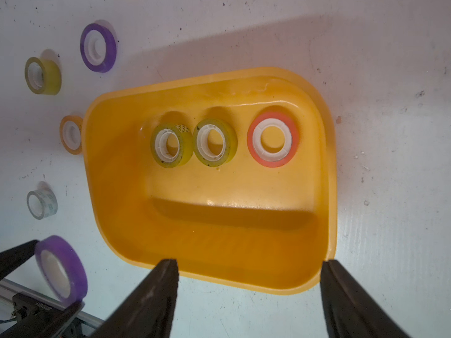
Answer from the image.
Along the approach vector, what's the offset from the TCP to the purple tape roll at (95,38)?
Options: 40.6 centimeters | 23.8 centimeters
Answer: 23.8 centimeters
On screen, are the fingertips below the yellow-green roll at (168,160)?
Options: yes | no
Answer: yes
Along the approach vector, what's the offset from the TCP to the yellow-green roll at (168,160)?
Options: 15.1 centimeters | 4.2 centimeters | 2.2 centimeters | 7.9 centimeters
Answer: 15.1 centimeters
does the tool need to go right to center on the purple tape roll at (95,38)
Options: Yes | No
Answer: No
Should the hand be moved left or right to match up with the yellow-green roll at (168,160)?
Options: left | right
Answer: left
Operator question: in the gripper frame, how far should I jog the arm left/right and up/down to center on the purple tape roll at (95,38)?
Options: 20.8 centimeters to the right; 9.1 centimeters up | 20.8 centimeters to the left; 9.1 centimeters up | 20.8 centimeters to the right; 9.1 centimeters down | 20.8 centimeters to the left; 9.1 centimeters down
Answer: 20.8 centimeters to the left; 9.1 centimeters up
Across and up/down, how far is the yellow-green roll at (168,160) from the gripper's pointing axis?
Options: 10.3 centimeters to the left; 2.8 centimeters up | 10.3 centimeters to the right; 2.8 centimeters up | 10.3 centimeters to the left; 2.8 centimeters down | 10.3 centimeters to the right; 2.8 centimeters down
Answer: 10.3 centimeters to the left; 2.8 centimeters down
